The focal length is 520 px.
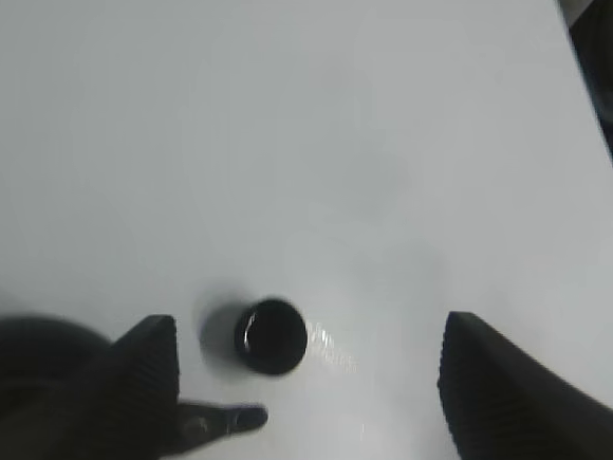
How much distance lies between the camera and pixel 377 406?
0.404 metres

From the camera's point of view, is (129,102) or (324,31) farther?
(324,31)

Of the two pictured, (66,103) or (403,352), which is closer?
(66,103)

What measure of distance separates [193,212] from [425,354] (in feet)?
0.726

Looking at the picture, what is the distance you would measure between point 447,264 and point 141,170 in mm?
269

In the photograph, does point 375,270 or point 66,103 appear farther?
point 375,270

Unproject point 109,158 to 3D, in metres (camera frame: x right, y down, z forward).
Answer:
(-0.130, -0.047, 0.344)

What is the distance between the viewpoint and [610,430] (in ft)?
0.241

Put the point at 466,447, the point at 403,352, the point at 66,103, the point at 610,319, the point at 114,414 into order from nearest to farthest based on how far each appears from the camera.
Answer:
the point at 114,414
the point at 466,447
the point at 66,103
the point at 403,352
the point at 610,319

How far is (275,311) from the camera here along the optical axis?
35.0 centimetres

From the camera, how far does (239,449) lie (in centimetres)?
35.0

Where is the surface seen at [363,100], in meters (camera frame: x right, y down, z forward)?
(0.049, -0.113, 0.453)

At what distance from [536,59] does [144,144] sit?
1.466 feet

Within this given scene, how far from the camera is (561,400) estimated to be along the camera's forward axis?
8.2 centimetres

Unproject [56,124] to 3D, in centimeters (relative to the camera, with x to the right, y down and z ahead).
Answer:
(-15.9, -6.7, 33.3)

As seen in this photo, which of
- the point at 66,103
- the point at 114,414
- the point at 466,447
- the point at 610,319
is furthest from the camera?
the point at 610,319

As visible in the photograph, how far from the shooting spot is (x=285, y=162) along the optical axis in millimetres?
406

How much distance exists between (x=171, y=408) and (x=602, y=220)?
0.573 meters

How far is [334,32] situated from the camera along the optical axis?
454mm

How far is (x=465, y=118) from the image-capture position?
504 mm

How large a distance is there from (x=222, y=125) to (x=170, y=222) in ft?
0.277

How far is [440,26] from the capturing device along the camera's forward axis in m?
0.518

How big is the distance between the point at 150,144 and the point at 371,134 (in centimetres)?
18.9
